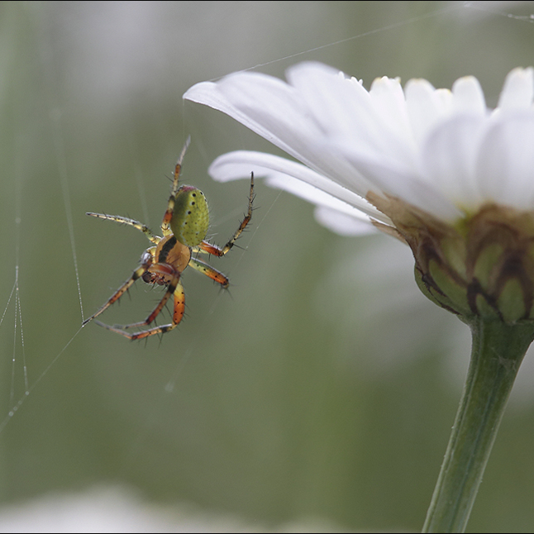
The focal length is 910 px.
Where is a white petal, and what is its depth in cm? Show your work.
Position in the image: (277, 121)
Endpoints: (201, 83), (368, 183)
Apparent span = sqrt((368 - 201)^2 + (183 - 83)^2) = 195 px
True span: about 1.3 cm
Depth = focal length * true span / apparent span = 910 * 1.3 / 195 = 6.1 cm
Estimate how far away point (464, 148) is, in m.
0.06
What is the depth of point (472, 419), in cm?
6.4
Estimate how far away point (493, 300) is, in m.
0.06
